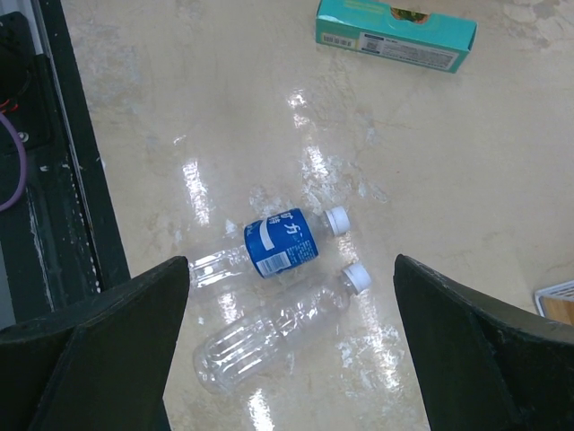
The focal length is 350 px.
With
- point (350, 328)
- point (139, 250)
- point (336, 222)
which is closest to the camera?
point (336, 222)

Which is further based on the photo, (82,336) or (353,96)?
(353,96)

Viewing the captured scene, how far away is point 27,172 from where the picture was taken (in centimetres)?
46.3

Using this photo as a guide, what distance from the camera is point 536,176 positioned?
1.411ft

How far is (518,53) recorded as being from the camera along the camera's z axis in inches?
17.79

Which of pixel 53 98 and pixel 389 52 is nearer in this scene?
pixel 389 52

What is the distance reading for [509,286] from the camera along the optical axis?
0.415 metres

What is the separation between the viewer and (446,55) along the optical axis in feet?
1.384

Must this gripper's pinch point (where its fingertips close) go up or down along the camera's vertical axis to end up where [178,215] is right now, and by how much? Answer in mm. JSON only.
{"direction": "up", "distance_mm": 25}

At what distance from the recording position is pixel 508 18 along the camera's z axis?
1.505 feet

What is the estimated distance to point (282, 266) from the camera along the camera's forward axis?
38.7cm

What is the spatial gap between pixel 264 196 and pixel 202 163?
0.092 m

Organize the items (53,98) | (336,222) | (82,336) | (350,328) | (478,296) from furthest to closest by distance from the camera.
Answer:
(53,98)
(350,328)
(336,222)
(478,296)
(82,336)

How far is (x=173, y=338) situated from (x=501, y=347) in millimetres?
107

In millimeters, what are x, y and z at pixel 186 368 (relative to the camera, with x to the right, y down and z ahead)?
(-130, 179, 426)

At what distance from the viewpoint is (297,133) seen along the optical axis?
456 mm

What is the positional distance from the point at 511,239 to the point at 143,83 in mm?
516

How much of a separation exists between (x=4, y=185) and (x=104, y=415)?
51.3cm

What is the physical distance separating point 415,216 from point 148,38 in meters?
0.435

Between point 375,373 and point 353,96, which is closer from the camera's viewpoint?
point 375,373

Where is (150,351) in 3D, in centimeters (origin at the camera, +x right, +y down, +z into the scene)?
(-4.5, 4.1, 11.0)

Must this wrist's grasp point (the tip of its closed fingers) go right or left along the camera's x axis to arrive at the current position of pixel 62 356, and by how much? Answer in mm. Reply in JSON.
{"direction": "left", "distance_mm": 45}

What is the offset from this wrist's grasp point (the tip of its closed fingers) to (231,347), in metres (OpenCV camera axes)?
(-0.069, 0.125, 0.246)

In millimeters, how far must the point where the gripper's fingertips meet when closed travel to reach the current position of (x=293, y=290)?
270

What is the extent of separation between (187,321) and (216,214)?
13.7 centimetres

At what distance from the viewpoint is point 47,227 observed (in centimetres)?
45.4

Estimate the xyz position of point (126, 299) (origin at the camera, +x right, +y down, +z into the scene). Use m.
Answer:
(-0.046, 0.022, 0.097)
